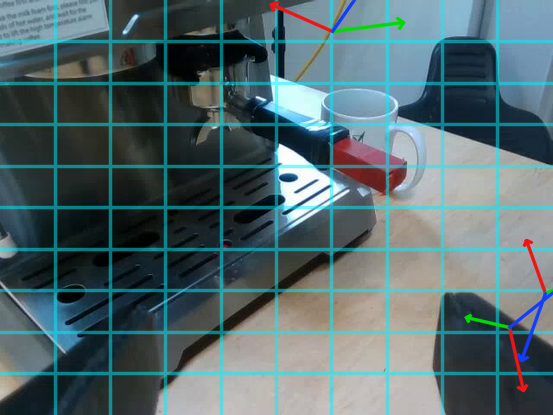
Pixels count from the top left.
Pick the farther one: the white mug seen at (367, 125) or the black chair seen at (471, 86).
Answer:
the black chair
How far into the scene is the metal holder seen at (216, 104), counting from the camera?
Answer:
approx. 391 mm
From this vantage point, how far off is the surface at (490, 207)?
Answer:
approx. 559 mm
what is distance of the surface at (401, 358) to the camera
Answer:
approx. 393 mm
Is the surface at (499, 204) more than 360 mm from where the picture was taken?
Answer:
yes
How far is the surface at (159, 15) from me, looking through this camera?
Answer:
approx. 276 mm
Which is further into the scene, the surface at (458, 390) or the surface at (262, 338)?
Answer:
the surface at (262, 338)
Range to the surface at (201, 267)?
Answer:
approx. 391 mm
